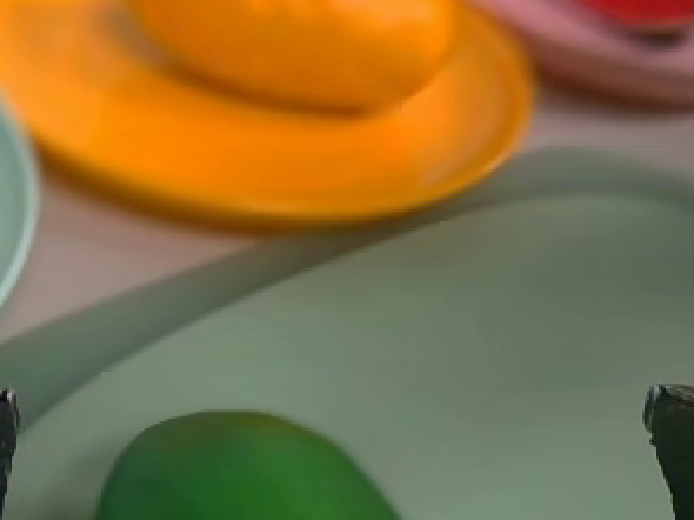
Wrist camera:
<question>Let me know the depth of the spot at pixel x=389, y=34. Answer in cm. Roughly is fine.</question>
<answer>31 cm.</answer>
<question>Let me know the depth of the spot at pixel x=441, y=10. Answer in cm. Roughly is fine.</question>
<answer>32 cm.</answer>
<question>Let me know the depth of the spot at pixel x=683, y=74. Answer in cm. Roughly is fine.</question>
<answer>37 cm.</answer>
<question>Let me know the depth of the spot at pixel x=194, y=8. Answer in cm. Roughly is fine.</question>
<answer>30 cm.</answer>
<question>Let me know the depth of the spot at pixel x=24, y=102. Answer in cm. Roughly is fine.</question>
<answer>27 cm.</answer>
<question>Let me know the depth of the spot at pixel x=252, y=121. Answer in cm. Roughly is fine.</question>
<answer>30 cm.</answer>
